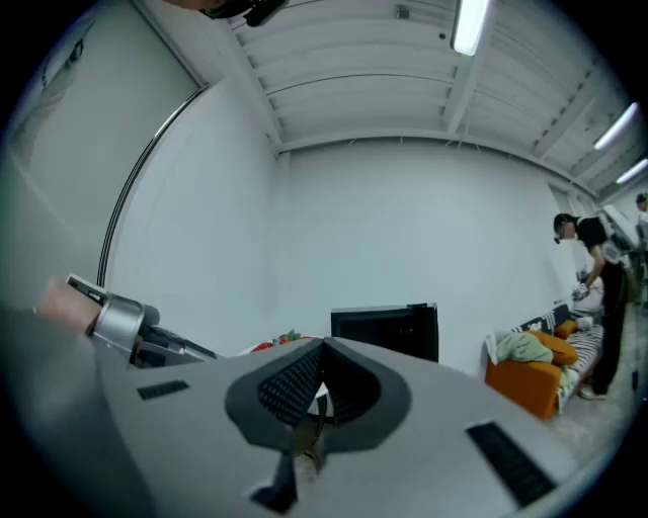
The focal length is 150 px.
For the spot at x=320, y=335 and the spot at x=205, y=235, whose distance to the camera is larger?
the spot at x=320, y=335
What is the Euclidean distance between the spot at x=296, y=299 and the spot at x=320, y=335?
331 mm
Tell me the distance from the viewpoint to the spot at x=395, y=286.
1089 mm
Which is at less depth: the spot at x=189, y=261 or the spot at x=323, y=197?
the spot at x=189, y=261
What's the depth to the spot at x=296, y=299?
1175 mm
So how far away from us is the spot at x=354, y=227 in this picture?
1228 mm
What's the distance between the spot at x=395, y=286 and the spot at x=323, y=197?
972 mm
